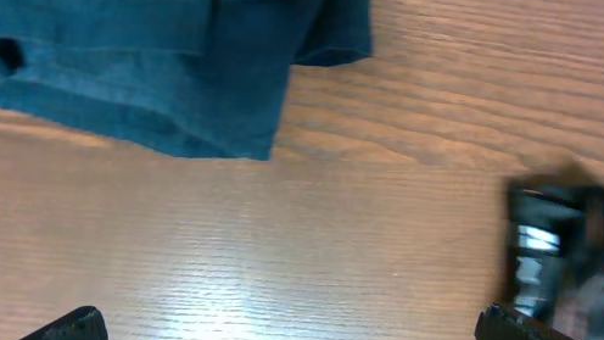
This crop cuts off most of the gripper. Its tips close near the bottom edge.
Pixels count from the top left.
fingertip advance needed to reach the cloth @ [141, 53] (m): 0.183
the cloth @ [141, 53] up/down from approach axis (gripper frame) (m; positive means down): -0.039
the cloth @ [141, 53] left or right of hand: left
